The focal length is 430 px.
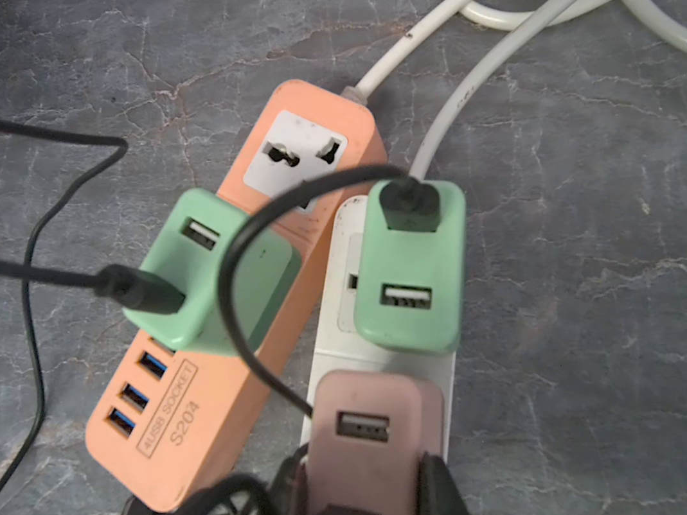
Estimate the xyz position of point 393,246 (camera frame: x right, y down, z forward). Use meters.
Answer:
(0.011, -0.002, 0.096)

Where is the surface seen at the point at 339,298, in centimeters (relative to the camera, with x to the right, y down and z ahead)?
(-0.1, 1.2, 14.0)

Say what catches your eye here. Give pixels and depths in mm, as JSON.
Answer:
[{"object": "pink adapter", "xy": [367, 445], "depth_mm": 87}]

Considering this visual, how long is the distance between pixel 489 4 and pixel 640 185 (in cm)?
10.4

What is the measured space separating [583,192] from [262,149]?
132mm

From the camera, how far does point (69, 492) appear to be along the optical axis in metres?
0.20

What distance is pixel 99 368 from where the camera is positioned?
207 millimetres

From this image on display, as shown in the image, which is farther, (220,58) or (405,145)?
(220,58)

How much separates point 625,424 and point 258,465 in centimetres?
13.9

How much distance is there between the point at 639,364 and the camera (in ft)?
0.51

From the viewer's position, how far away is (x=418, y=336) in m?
0.09

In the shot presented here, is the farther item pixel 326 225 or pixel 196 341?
pixel 326 225

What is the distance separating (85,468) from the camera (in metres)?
0.20

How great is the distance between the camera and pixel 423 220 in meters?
0.09

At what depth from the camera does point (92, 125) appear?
0.24 metres

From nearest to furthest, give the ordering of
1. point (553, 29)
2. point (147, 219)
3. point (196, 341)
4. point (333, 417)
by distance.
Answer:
point (333, 417), point (196, 341), point (553, 29), point (147, 219)

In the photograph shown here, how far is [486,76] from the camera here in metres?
0.18

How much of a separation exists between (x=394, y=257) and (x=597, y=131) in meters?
0.13
